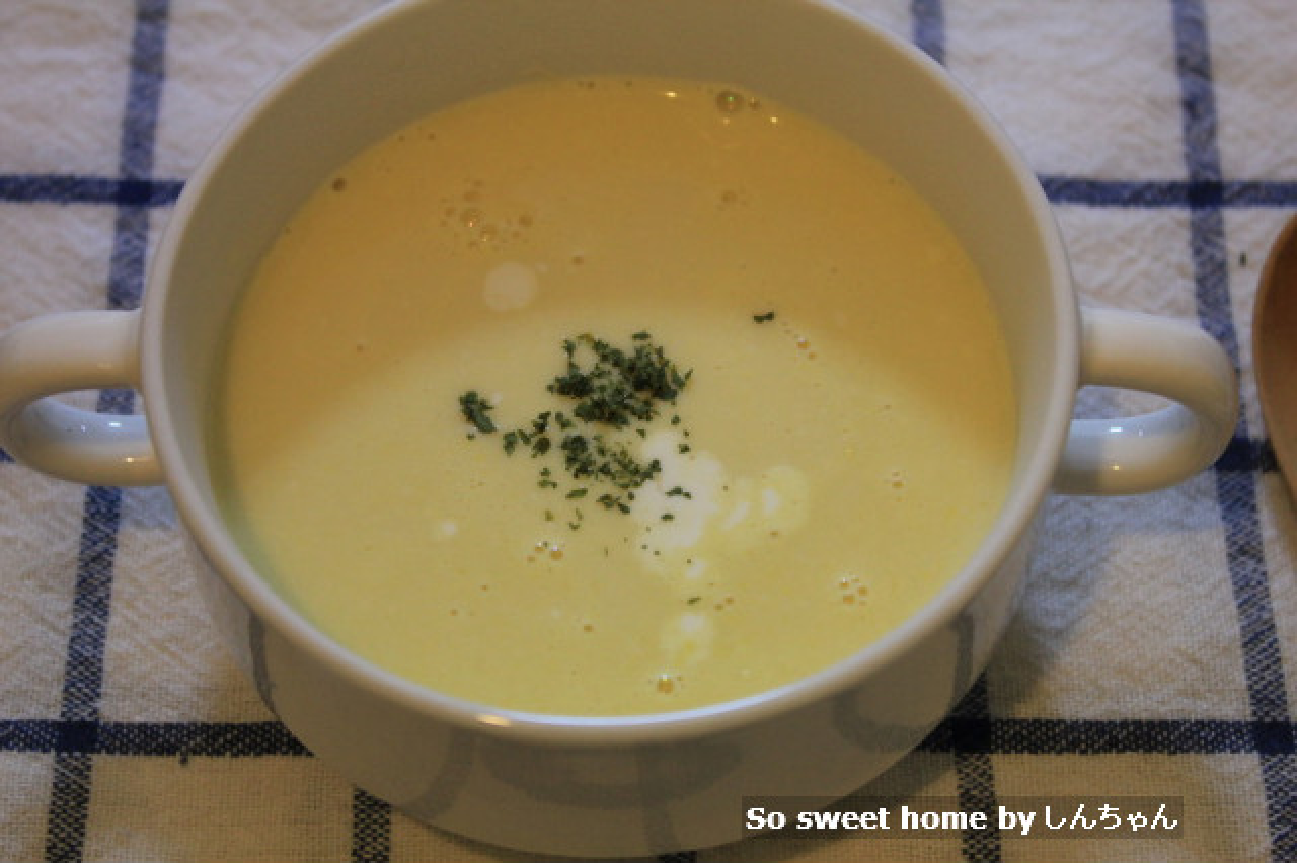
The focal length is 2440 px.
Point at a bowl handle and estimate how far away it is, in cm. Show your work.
Location: (1158, 430)
Edge pixels: (1111, 493), (1182, 323)
Span in pixels = sqrt((1182 - 1111)^2 + (493 - 323)^2) = 184 px
Real span ≈ 2.1 cm
Distance = focal length * real span / span in pixels = 2440 * 2.1 / 184 = 27.8 cm
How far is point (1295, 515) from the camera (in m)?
0.324
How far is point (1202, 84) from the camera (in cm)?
35.9
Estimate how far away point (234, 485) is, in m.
0.296
